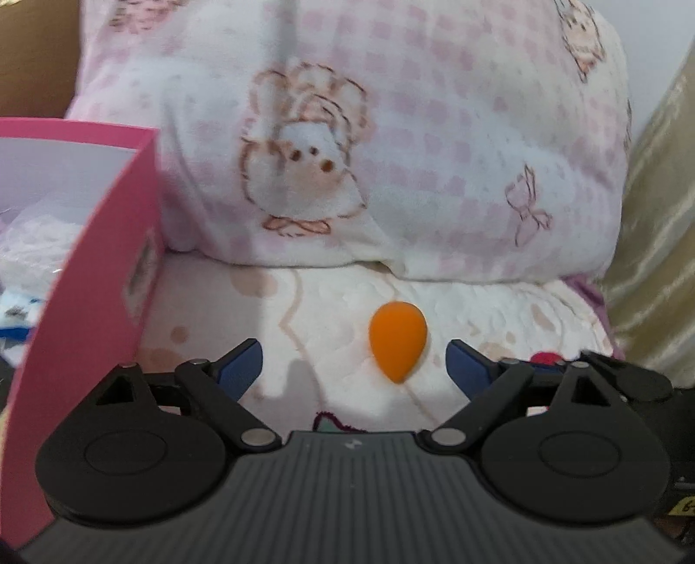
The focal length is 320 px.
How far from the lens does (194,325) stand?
0.571ft

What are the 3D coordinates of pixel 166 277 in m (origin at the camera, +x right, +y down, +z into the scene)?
(-0.121, 0.004, 0.186)

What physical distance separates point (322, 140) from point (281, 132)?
26 millimetres

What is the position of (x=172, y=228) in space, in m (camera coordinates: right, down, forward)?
(-0.112, -0.026, 0.178)

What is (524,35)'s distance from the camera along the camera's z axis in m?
0.19

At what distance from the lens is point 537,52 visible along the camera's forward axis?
7.68 inches

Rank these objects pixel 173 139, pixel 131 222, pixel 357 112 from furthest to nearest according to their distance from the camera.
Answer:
pixel 357 112
pixel 173 139
pixel 131 222

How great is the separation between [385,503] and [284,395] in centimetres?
13.6

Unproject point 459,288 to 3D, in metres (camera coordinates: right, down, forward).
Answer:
(0.089, 0.015, 0.256)

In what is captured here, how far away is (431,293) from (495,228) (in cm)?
7.3

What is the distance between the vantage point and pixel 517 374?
0.08 metres

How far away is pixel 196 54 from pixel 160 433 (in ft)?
0.66

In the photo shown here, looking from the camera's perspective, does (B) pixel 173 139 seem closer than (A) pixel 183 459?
No

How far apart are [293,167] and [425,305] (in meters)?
0.14

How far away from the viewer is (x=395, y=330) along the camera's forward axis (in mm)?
186

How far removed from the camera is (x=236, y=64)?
0.508 feet

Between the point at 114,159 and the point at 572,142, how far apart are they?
1.147 feet

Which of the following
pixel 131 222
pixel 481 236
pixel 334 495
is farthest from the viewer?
pixel 481 236

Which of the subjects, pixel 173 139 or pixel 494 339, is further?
pixel 494 339

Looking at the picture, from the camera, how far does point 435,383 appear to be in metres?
0.20

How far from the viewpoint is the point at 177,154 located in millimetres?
160

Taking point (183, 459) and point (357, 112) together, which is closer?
point (183, 459)

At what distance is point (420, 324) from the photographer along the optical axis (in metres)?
0.19
